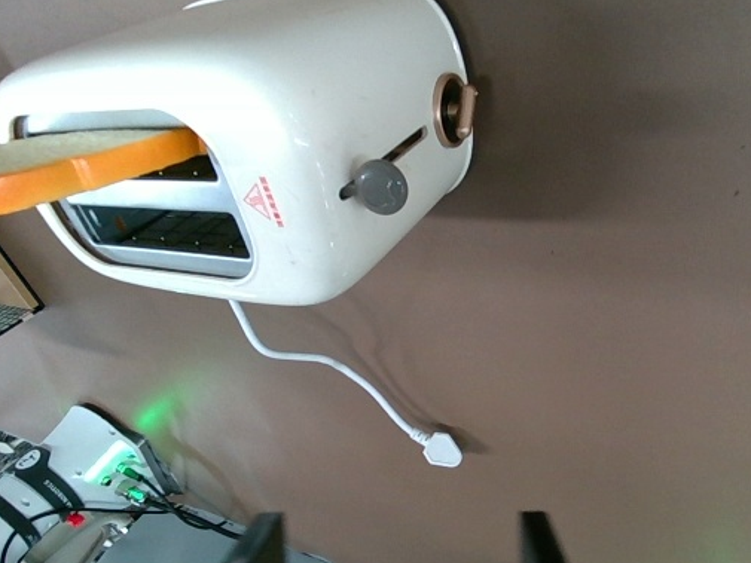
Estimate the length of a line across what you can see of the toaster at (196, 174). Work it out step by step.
Real span ~ 25.8 cm
Edge pixels: (51, 227), (466, 77)
Apparent span = sqrt((466 - 51)**2 + (227 - 77)**2) = 441 px
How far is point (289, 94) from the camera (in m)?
0.227
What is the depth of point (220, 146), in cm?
23.9
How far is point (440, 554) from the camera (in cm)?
74.1
